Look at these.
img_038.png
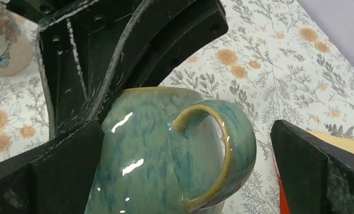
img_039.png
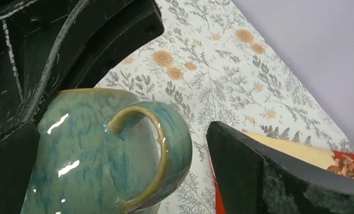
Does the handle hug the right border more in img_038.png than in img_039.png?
Yes
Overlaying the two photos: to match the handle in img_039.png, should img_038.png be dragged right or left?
Left
